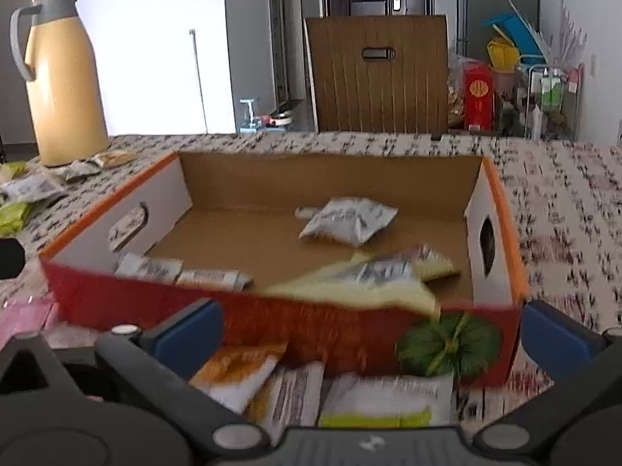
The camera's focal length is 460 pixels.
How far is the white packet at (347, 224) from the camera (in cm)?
43.0
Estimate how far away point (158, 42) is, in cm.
271.6
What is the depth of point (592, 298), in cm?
33.1
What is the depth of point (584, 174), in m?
0.564
